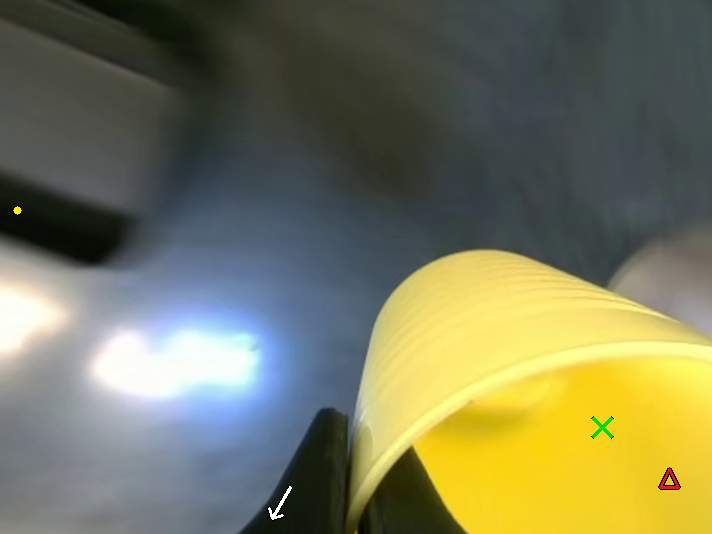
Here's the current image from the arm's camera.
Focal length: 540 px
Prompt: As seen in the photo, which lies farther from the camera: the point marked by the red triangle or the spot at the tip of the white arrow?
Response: the point marked by the red triangle

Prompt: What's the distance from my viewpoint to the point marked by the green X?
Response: 13.8 cm

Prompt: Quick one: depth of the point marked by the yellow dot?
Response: 22.5 cm

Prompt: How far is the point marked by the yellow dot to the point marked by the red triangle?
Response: 25.1 cm

